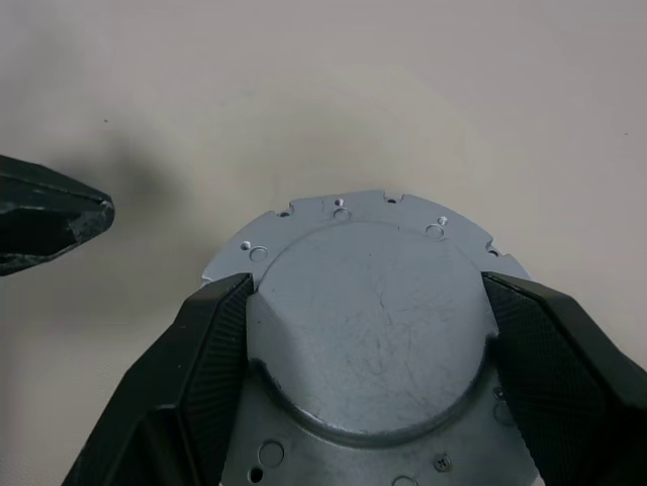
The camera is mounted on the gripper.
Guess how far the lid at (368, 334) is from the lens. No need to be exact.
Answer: 9 cm
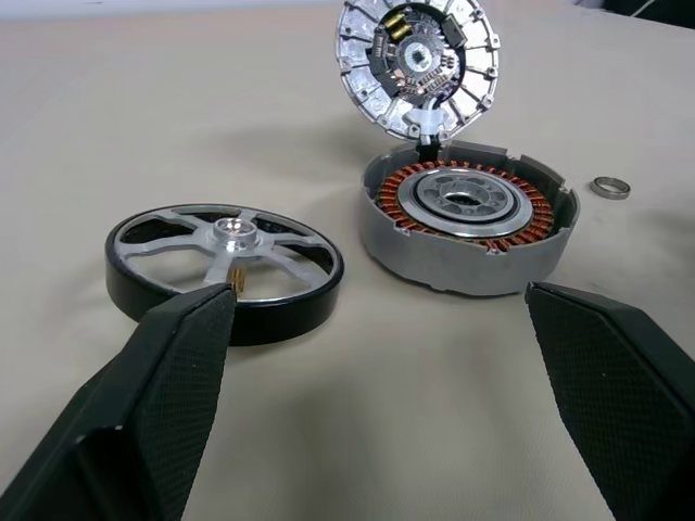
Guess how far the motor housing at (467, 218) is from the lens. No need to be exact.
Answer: 18 cm
